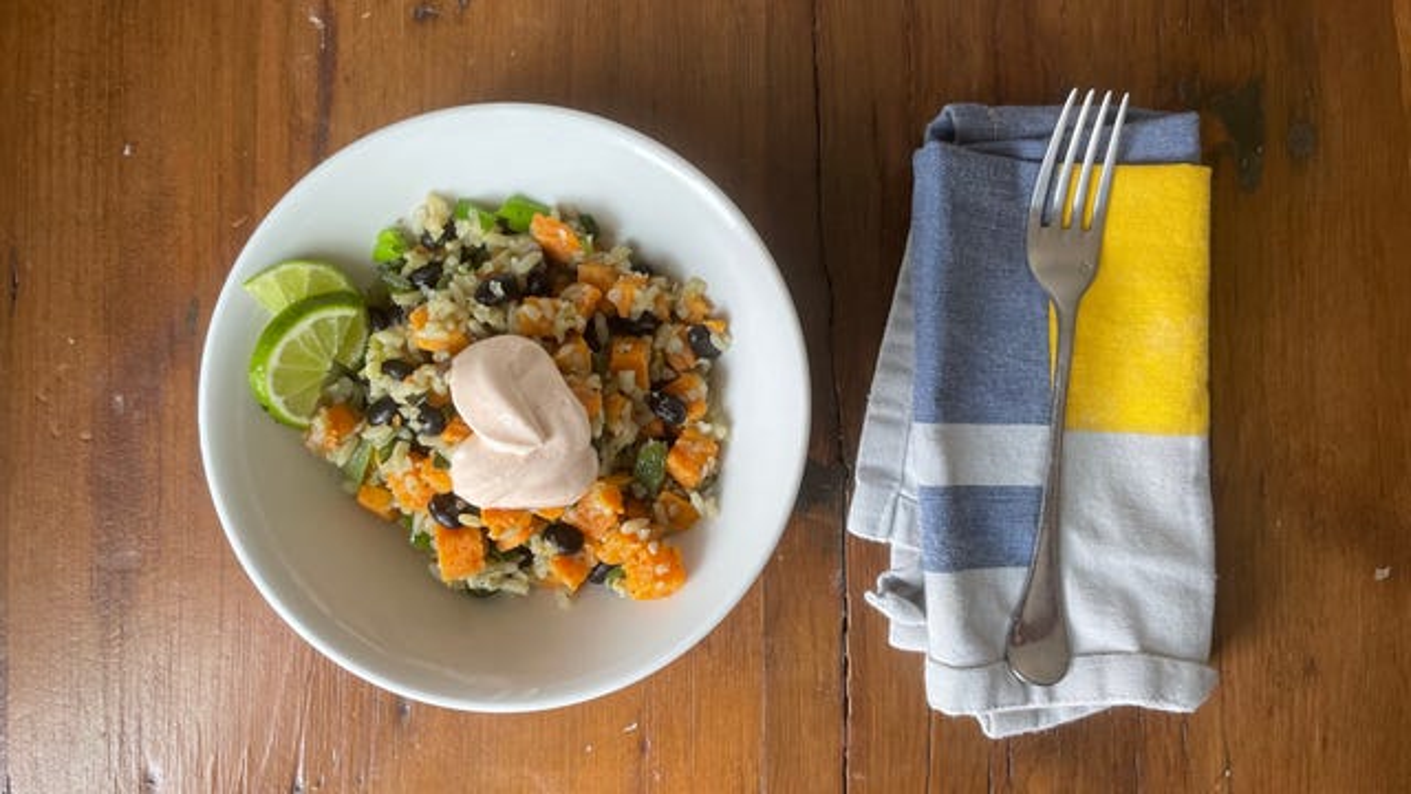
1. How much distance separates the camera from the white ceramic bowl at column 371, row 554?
Approx. 20.7 in.
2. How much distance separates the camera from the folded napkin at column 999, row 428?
Approx. 20.9 in.
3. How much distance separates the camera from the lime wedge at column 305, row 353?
Approx. 20.0 in.
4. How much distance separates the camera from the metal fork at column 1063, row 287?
Approx. 20.6 in.
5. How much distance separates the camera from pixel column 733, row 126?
Approx. 22.5 in.
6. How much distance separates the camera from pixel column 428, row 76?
Approx. 22.6 in.
